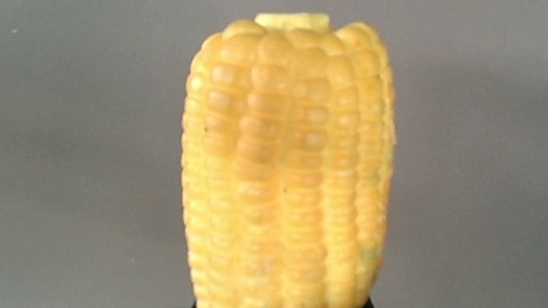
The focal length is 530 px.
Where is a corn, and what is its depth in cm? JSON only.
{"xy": [287, 118], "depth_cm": 10.5}
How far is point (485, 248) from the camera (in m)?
0.340
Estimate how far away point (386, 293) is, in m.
0.355
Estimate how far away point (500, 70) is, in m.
0.313
